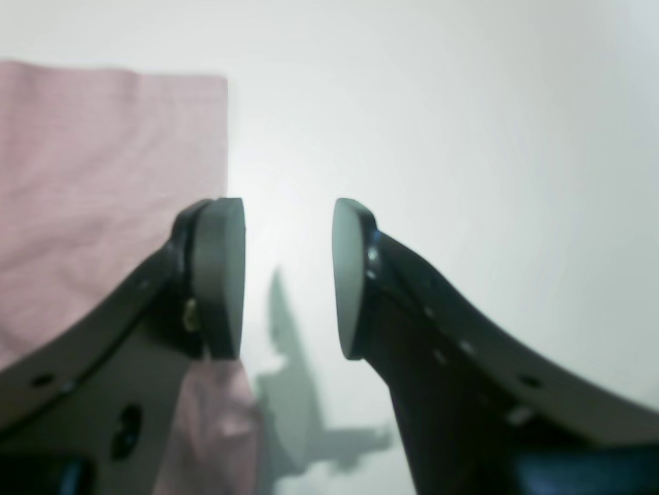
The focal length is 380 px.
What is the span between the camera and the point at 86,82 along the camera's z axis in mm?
183

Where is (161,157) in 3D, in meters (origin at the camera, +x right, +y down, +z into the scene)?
(-0.087, -0.046, 0.190)

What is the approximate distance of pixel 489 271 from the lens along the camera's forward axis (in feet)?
0.762

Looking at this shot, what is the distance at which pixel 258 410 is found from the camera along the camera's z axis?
0.617ft

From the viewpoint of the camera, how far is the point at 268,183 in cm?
20.4

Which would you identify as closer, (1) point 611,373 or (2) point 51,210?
(2) point 51,210

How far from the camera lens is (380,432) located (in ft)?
0.665

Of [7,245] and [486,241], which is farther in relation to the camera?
[486,241]

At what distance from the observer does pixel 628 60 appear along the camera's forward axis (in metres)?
0.284

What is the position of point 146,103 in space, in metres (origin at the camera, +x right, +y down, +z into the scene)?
(-0.095, -0.075, 0.190)

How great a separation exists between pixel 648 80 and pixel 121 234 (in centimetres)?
37.2

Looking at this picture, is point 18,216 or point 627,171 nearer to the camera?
point 18,216

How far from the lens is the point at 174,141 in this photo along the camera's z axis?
0.192m

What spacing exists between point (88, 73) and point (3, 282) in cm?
11.1

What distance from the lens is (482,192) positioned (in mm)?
238

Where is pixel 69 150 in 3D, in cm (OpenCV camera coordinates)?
(-12.8, -4.8, 17.8)

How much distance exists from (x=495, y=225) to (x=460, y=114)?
0.072 m

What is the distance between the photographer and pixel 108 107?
0.606 ft

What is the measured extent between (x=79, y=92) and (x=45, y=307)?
0.353 feet

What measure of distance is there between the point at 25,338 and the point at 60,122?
105mm

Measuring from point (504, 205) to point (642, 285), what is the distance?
115mm
